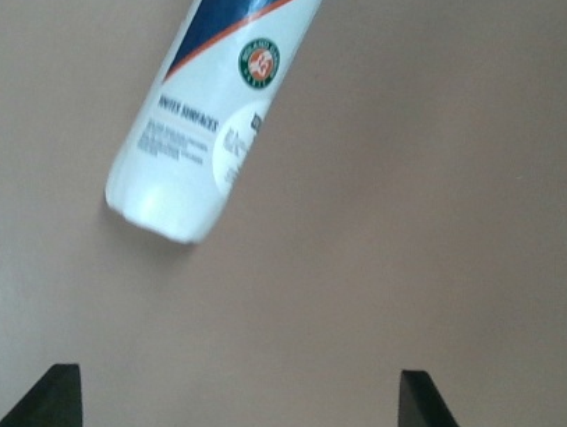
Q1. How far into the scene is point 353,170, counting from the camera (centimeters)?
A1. 43.1 centimeters

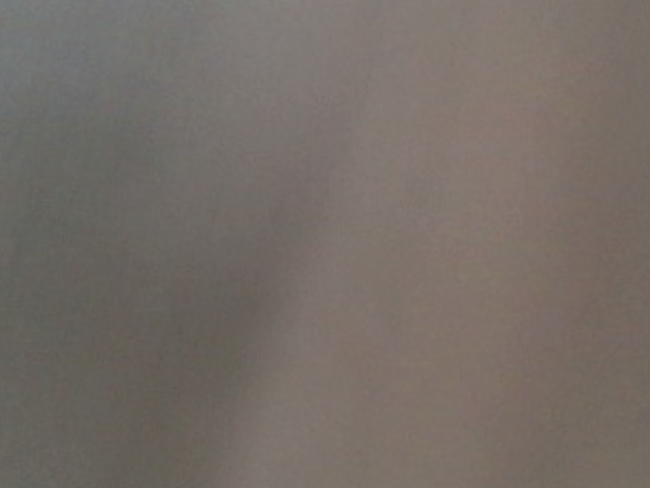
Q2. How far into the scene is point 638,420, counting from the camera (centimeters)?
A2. 51.1 centimeters

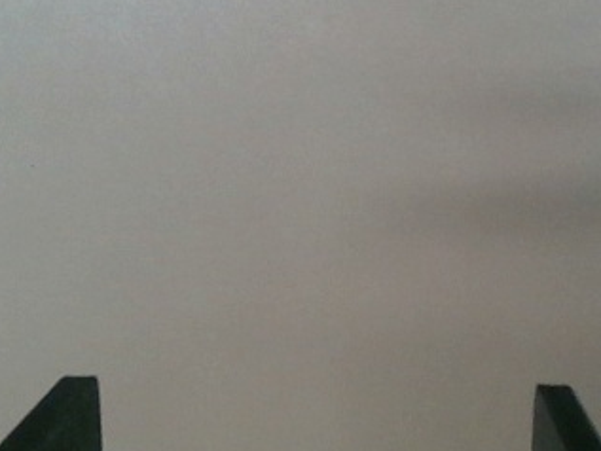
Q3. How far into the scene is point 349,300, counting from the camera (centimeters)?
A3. 65.8 centimeters

